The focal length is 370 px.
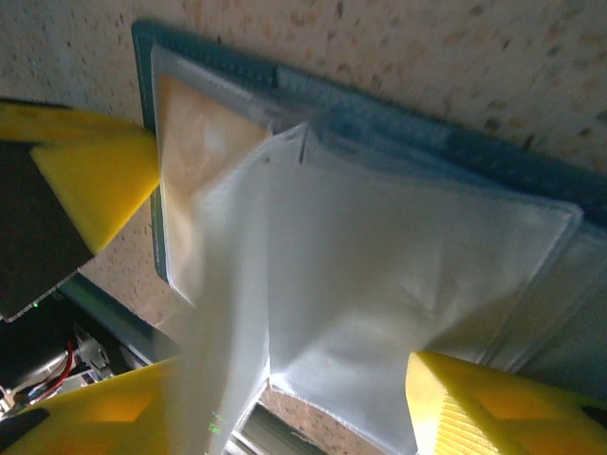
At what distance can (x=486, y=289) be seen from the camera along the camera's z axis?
0.08 meters

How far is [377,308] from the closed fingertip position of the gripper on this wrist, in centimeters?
2.3

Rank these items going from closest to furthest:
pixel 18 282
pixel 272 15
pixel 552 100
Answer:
1. pixel 552 100
2. pixel 272 15
3. pixel 18 282

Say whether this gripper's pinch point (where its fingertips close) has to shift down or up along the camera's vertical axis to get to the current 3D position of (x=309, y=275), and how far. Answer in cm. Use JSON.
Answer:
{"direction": "up", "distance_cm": 2.2}

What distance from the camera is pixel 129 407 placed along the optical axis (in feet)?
0.23

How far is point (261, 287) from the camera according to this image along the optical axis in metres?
0.11

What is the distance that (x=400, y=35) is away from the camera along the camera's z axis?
0.07 metres

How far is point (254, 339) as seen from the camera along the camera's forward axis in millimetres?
119

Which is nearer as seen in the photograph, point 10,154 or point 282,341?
point 10,154

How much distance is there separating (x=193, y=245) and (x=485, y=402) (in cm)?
9.6

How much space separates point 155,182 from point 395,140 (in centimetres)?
8.3

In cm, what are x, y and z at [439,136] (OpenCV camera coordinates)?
(2.6, -1.8, 7.2)

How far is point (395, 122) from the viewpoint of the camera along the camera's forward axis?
7.6cm

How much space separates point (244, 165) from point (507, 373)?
0.08 m

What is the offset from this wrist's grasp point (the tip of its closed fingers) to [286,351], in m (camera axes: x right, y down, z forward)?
(-0.007, 0.005, 0.030)

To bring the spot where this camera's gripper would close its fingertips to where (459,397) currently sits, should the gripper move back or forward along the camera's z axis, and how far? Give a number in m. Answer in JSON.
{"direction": "back", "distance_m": 0.027}

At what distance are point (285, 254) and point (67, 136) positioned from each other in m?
0.07

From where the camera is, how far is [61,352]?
1.050 ft

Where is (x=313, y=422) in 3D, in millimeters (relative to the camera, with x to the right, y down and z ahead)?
(4, 79, 153)

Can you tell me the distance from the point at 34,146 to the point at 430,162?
97 mm

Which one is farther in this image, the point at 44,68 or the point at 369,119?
the point at 44,68

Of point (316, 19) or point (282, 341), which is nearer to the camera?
point (316, 19)

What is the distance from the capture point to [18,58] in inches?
6.85

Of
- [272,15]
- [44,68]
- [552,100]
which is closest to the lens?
[552,100]

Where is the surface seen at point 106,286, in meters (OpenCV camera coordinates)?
(-0.131, 0.037, 0.243)

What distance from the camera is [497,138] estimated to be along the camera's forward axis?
67mm
